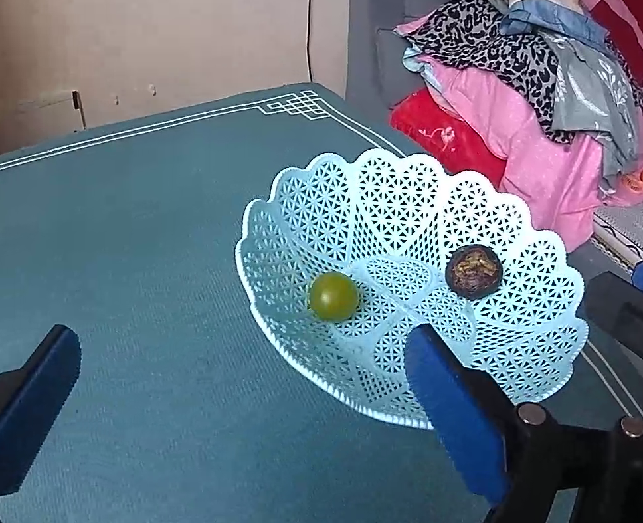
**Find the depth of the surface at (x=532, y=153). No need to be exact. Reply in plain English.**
Somewhere near 42 in.

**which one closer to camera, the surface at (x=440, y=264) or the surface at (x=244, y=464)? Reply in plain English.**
The nearer one is the surface at (x=244, y=464).

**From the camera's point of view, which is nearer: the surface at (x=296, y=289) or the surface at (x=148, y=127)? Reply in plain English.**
The surface at (x=296, y=289) is nearer the lens.

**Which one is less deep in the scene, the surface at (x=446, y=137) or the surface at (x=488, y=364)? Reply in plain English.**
Should be the surface at (x=488, y=364).

